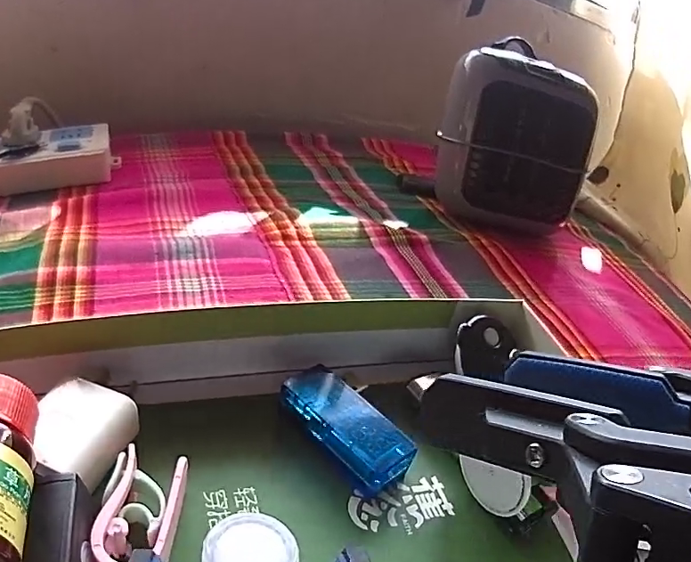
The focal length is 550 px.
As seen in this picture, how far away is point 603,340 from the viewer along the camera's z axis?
31.5 cm

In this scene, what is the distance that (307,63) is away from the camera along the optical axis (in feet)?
1.713

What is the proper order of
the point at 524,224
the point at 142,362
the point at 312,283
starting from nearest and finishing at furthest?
the point at 142,362 < the point at 312,283 < the point at 524,224

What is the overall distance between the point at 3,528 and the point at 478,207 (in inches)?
14.40

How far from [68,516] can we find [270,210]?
0.872 ft

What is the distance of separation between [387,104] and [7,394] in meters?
0.505

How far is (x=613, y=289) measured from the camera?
38.7 centimetres

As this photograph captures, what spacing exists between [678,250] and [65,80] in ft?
2.176

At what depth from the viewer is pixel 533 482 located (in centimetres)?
18.1

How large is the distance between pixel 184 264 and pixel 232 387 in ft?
0.330

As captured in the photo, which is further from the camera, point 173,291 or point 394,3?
point 394,3

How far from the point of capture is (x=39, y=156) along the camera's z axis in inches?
13.40

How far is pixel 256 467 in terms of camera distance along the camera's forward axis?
0.181 meters

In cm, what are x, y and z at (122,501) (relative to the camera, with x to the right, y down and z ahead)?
(-6.4, 6.3, 14.0)

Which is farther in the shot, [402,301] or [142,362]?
[402,301]

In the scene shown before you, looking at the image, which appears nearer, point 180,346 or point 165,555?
point 165,555

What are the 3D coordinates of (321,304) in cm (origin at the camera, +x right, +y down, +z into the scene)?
(-0.9, 0.9, 21.3)

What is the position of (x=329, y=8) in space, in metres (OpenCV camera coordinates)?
(-0.003, -0.274, 0.500)

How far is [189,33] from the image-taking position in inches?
18.70

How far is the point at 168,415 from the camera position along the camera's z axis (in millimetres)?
192

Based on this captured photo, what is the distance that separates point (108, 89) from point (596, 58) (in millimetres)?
540

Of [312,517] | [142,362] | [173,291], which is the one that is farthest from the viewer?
[173,291]

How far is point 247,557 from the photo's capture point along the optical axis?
13.4 cm
